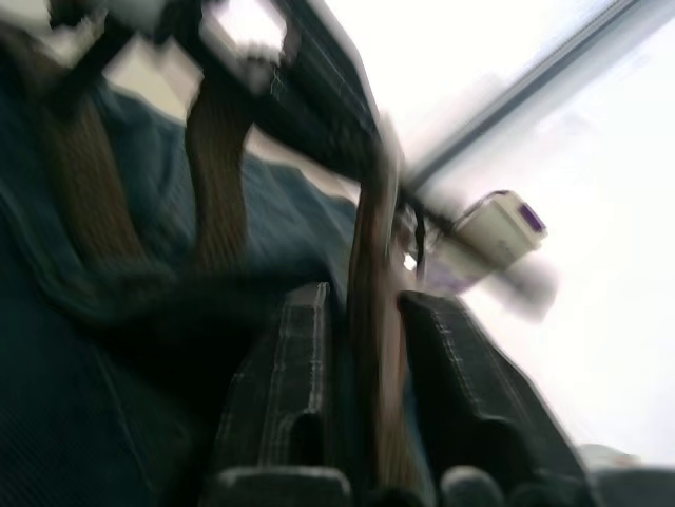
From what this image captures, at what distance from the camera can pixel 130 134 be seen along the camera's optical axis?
7.64 inches

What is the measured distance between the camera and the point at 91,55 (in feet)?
0.502

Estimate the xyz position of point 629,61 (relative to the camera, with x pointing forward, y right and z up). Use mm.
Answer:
(748, 539, 357)

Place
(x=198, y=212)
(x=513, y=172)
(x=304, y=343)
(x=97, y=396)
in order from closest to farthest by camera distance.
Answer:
(x=304, y=343) < (x=97, y=396) < (x=198, y=212) < (x=513, y=172)

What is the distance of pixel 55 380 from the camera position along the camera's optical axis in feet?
0.374

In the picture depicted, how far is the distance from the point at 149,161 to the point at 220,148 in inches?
2.99

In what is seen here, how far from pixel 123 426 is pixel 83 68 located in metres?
0.132

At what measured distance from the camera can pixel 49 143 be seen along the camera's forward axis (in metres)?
0.157

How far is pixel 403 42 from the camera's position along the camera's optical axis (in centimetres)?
83.4

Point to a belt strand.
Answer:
(369, 275)

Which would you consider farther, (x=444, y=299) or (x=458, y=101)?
(x=458, y=101)

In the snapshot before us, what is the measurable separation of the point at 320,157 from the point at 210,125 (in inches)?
1.61

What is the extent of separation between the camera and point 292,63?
0.115 metres

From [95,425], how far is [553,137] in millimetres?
865

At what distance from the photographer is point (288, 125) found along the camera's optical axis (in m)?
0.121

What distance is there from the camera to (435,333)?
7.4cm

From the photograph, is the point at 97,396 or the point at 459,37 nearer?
the point at 97,396

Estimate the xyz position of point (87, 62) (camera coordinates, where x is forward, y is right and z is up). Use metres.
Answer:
(0.159, -0.098, 0.075)
